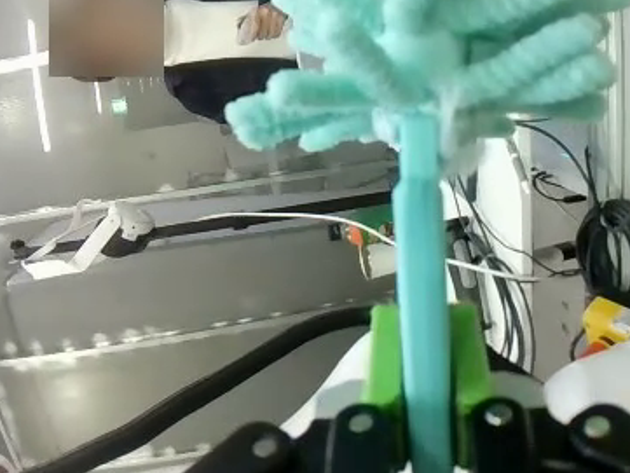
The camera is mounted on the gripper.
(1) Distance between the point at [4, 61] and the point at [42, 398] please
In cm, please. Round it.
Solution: 141 centimeters
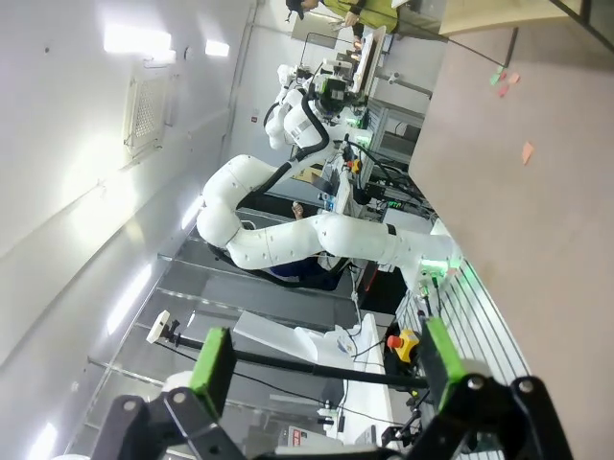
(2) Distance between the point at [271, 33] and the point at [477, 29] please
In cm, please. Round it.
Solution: 552 centimeters
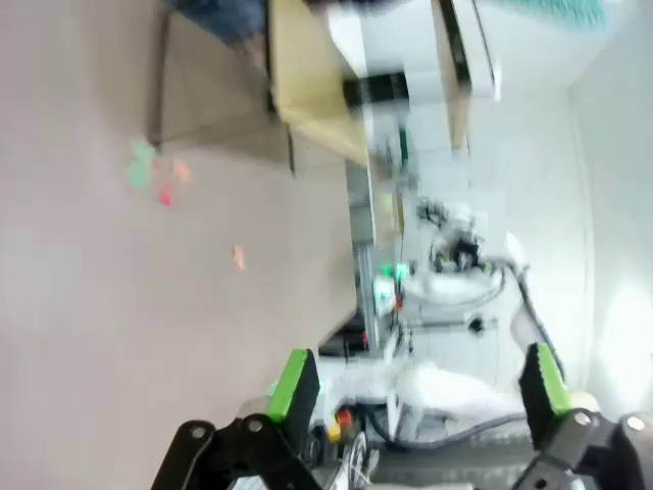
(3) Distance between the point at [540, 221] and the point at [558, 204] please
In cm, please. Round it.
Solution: 29 centimeters
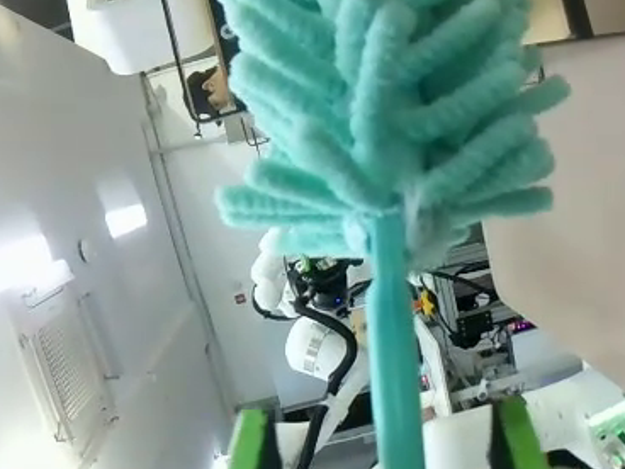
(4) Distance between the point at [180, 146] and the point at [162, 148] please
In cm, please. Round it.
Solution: 18 centimeters
